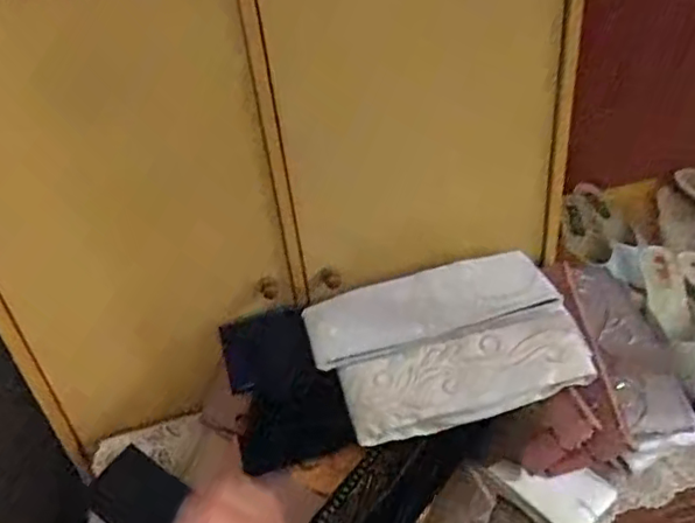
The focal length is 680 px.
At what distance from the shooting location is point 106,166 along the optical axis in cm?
71.8

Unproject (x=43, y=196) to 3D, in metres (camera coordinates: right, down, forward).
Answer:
(-0.331, -0.071, 0.738)

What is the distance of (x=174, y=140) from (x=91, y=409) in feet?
1.310

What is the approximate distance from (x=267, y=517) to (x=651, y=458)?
0.541 m

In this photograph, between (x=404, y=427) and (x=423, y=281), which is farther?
(x=423, y=281)

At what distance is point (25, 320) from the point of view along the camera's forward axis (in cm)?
81.3

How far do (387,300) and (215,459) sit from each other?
29.0 cm

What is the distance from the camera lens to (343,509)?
0.715 meters

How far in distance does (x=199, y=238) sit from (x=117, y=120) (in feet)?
0.510

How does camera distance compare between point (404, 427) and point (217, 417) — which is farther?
point (217, 417)

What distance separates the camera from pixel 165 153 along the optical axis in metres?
0.703

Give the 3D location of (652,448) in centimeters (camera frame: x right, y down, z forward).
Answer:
(33.7, 20.7, 74.8)

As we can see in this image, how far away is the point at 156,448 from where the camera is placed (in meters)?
0.872

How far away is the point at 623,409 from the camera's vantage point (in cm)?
73.6

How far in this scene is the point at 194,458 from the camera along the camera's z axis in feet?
2.877

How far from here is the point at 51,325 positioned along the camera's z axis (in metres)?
0.806

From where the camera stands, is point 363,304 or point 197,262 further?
point 363,304

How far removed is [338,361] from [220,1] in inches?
15.83

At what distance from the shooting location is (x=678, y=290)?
0.985 m

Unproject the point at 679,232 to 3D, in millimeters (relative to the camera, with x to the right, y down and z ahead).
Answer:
(556, -48, 1134)

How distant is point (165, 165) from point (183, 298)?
0.146 metres
